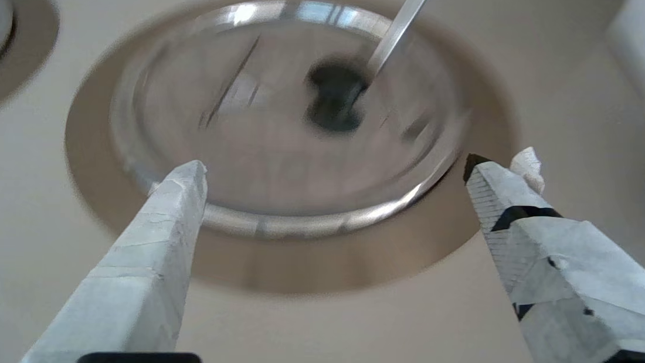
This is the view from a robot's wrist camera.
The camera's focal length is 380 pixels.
Tell me the distance between pixel <24, 33> and the lid at <286, 121>. Answer in inches.
Answer: 10.2
Which is at a greater distance from the camera, pixel <256, 271> or the lid at <286, 121>?
Answer: lid at <286, 121>
Could you estimate how far pixel <271, 7> is from the camera in inches?
Answer: 13.4
